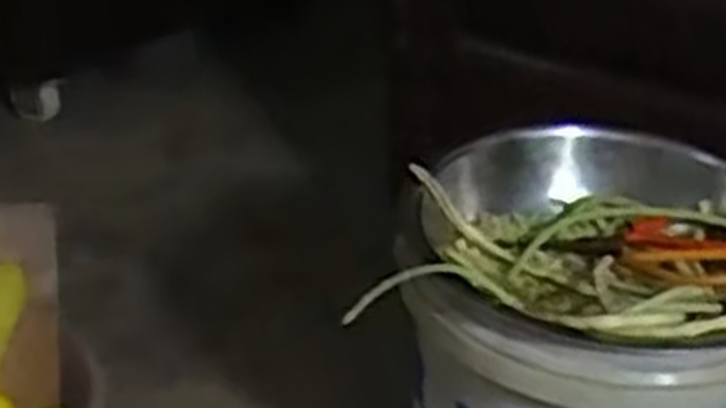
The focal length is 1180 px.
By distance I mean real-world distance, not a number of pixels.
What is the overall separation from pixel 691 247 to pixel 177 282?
622 millimetres

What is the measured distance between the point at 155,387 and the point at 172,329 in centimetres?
10.6

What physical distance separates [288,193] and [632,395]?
2.531 feet

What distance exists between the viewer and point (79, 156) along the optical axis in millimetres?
1455

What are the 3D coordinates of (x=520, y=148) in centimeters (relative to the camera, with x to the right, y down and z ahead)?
(12.5, -4.4, 93.2)

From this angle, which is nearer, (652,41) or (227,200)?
(652,41)

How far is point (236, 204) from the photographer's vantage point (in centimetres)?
140.6

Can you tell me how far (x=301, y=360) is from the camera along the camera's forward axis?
1274mm

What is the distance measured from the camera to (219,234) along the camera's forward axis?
1367 millimetres

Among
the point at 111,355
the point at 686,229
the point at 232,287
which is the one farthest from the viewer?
the point at 232,287

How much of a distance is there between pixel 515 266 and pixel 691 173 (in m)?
0.159

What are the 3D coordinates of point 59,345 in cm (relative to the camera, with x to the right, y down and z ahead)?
(-26.4, 12.3, 103.0)

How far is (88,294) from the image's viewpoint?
1330 mm

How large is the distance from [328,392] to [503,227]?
1.450 ft

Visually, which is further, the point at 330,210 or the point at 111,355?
the point at 330,210

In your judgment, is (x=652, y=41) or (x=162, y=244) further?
(x=162, y=244)

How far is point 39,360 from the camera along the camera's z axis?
100.8 centimetres

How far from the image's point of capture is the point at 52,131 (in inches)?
59.74

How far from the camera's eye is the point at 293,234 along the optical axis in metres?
1.387

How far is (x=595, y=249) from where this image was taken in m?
0.883

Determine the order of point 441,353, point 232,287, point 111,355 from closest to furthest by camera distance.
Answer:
point 441,353 → point 111,355 → point 232,287

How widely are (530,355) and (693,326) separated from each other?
4.03 inches

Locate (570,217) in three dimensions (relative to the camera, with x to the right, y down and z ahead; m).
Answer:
(0.164, 0.011, 0.925)
